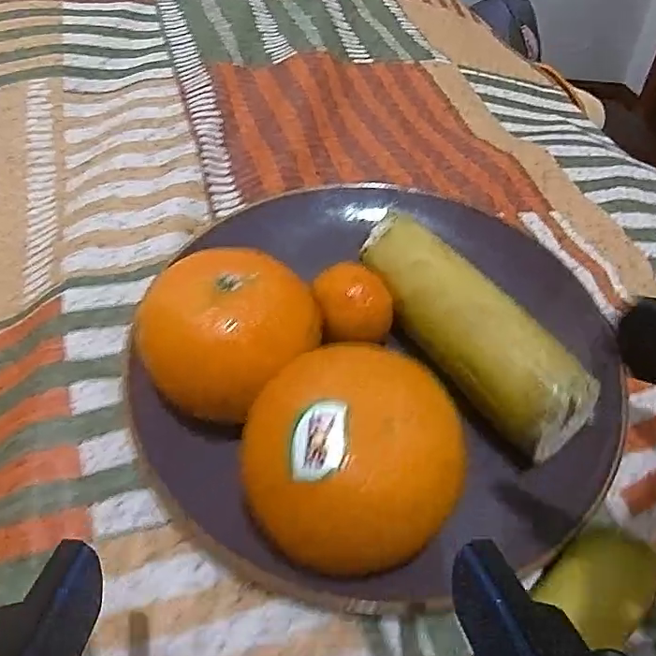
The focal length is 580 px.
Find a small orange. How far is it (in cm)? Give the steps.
Position in the image: (223, 319)
Edge pixels: (159, 389), (283, 264)
Span in pixels = √((283 − 159)² + (389 − 264)²) = 176 px
Physical span ≈ 6.0 cm
Depth = focal length × physical span / span in pixels = 580 × 6.0 / 176 = 19.8 cm
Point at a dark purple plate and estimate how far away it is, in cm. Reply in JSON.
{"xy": [530, 510], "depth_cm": 18.3}
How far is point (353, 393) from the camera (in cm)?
15.0
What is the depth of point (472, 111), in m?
0.352
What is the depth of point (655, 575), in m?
0.142
